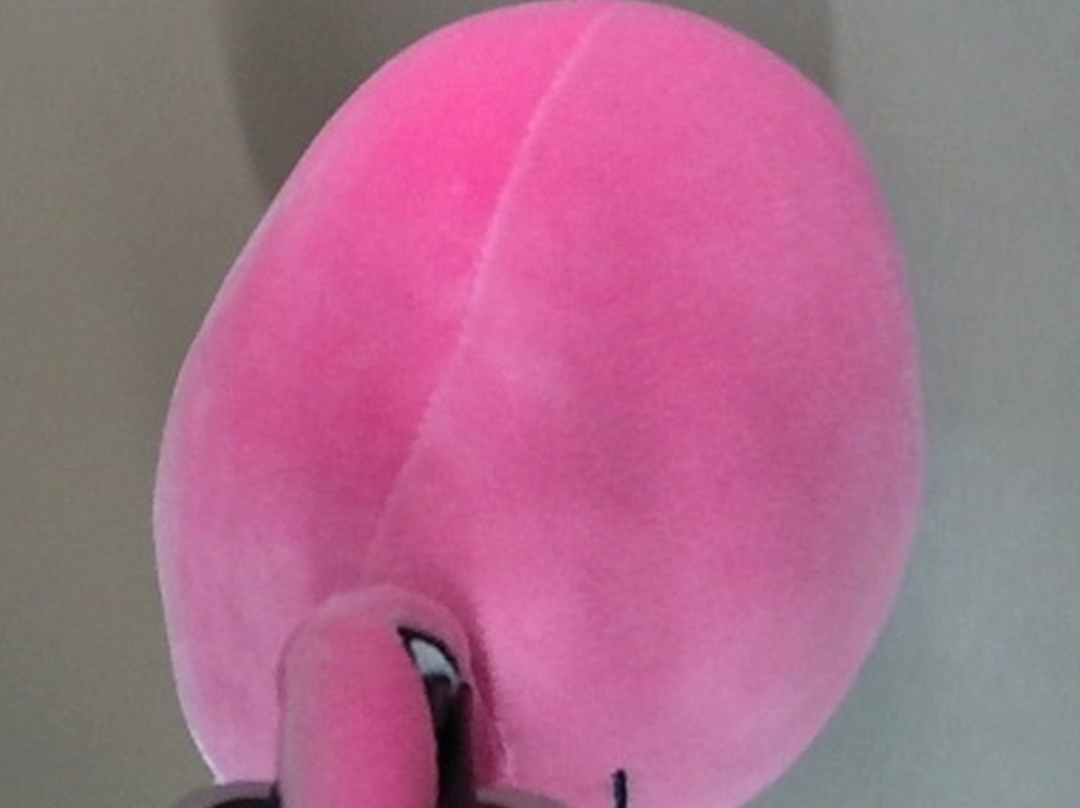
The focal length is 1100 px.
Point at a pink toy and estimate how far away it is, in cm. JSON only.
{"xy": [548, 392], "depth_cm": 16.9}
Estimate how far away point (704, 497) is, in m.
0.17
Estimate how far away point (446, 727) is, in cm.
14.4
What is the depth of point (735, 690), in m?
0.18
